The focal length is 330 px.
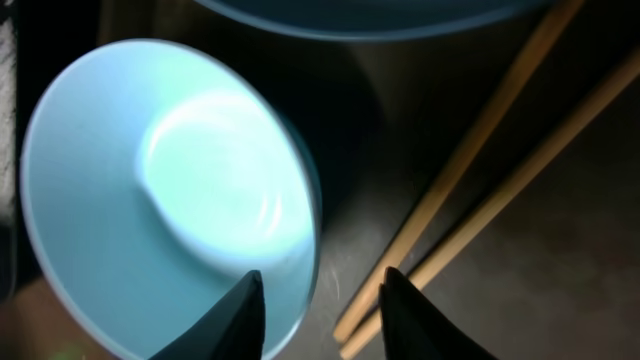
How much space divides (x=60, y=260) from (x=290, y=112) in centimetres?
11.3

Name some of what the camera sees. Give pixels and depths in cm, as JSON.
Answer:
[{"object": "light-blue bowl", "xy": [150, 190], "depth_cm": 16.3}]

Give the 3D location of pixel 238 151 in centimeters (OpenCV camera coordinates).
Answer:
(-3.5, -1.2, 14.5)

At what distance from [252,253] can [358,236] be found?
2.02 inches

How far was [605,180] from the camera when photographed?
0.375 ft

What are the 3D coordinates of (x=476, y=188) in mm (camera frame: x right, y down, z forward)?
(62, 4, 125)

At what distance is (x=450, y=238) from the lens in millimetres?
131

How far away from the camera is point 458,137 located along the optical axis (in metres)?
0.124

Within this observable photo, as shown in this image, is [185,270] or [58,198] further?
[185,270]

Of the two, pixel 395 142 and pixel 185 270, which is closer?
pixel 395 142

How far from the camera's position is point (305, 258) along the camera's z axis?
13.3 cm

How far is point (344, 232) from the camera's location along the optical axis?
144mm

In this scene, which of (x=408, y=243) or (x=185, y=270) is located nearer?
(x=408, y=243)

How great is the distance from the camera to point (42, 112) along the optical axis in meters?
0.116

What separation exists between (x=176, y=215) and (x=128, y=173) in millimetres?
30

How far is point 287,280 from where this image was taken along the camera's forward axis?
0.443 ft

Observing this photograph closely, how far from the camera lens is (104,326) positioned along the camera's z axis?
0.131 metres

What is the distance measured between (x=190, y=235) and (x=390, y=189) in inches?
3.97
